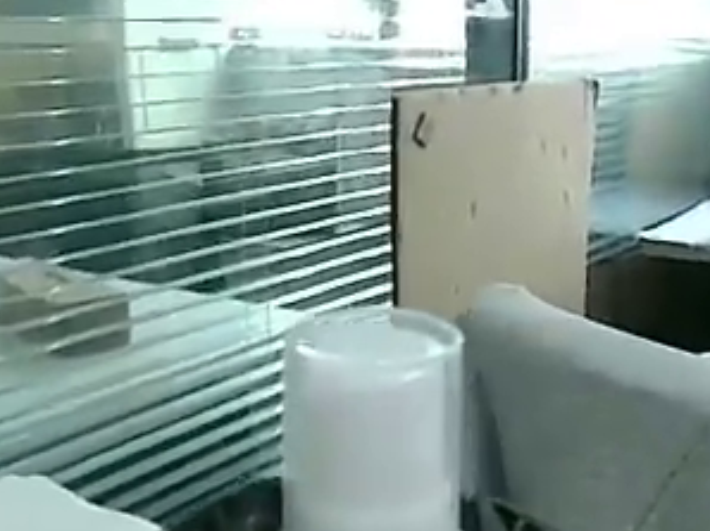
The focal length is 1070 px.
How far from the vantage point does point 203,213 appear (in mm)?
1062

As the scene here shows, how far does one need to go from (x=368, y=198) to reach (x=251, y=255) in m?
0.191

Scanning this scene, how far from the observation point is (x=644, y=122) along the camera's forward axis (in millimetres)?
1766

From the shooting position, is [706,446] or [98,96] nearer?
[706,446]

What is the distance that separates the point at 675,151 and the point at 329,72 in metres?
0.913

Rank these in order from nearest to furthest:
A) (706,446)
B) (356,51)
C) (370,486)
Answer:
(370,486) → (706,446) → (356,51)

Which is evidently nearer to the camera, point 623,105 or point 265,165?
point 265,165

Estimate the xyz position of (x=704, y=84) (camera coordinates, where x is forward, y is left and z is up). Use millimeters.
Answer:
(1931, -627, 325)

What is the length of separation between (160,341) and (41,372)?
0.423 ft

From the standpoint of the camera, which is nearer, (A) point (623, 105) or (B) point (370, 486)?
(B) point (370, 486)

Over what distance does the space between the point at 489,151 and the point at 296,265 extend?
242mm

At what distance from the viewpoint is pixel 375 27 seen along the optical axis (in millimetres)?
1226

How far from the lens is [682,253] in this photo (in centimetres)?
169.9

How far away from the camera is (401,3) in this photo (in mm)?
1260

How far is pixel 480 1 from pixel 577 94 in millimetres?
189

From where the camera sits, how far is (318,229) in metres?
1.190

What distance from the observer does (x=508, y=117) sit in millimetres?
1180

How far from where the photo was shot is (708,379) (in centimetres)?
47.2

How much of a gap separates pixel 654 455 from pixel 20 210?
0.600 m

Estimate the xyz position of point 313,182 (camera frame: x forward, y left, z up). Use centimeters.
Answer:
(117.5, 4.5, 9.0)

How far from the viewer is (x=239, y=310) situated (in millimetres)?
1110

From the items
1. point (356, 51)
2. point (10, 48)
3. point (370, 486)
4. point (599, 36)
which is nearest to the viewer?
point (370, 486)

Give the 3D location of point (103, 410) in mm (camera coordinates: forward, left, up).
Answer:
(985, 229, -133)
